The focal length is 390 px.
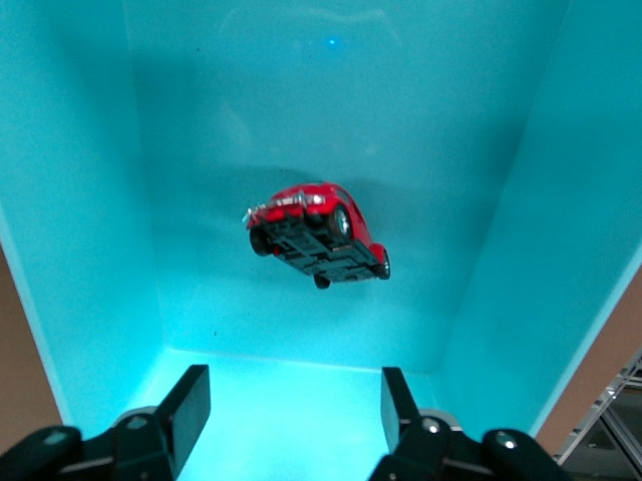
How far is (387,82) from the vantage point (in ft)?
0.702

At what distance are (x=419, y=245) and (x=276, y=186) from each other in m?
0.104

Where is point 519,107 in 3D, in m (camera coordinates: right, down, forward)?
(0.112, -0.077, 0.220)

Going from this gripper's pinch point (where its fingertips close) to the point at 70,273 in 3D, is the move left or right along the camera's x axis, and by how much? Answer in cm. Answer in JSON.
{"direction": "left", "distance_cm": 11.1}

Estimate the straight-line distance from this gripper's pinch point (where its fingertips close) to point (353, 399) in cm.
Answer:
15.1

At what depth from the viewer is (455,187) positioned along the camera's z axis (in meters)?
0.244

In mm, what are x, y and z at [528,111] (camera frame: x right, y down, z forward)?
(117, -75, 221)

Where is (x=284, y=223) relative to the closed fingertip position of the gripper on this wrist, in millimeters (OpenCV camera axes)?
(-8, -68, 23)

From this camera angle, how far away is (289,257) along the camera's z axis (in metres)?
0.214

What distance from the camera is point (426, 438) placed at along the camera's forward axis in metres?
0.105

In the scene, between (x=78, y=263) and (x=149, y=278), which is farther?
(x=149, y=278)

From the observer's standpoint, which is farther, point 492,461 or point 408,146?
point 408,146

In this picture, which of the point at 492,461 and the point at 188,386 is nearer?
the point at 492,461

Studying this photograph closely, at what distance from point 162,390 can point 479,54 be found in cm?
29.8

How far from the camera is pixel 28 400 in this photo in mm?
348

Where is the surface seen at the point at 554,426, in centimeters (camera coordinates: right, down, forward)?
(21.2, 16.9, 35.3)

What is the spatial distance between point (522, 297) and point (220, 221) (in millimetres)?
190

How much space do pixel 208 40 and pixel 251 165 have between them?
7.1cm

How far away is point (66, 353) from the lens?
0.190 m

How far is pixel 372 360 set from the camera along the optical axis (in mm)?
317

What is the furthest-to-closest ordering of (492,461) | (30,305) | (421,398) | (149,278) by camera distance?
(421,398)
(149,278)
(30,305)
(492,461)

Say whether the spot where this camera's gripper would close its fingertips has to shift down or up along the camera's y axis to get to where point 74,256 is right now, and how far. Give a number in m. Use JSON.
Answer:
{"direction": "up", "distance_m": 0.053}

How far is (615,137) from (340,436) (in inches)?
9.43

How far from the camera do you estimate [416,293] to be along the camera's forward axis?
0.930ft

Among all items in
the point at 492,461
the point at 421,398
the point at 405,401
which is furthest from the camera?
the point at 421,398

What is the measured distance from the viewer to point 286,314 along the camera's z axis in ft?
0.967

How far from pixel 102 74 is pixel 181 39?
0.045 metres
